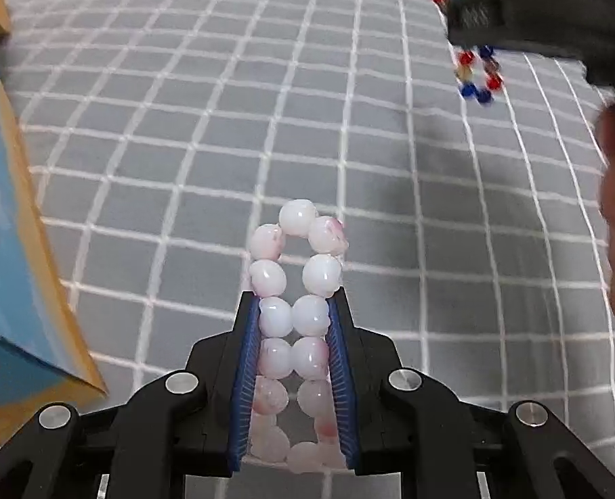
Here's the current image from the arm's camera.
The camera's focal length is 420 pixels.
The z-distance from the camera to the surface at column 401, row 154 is 28.2 centimetres.
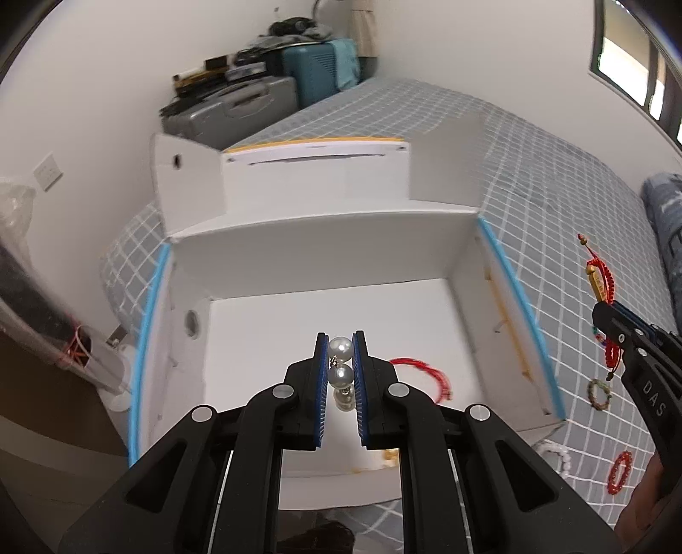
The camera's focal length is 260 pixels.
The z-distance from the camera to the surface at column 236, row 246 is 25.3 centimetres.
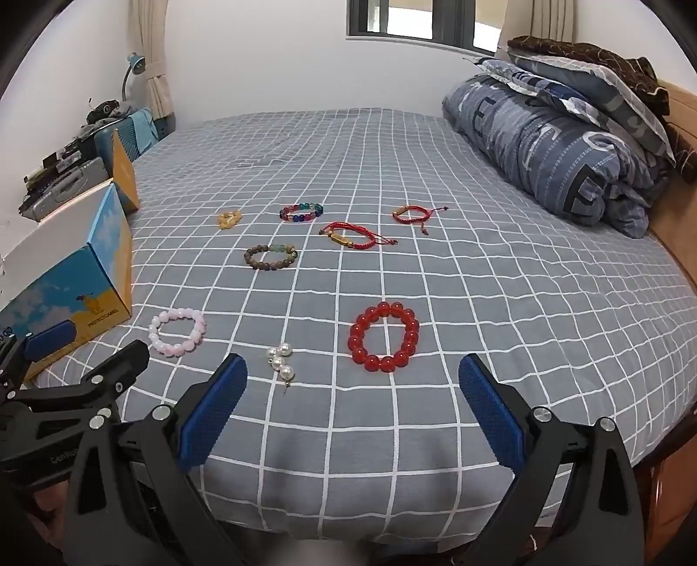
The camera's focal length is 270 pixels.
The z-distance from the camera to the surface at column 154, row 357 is 20.5 centimetres.
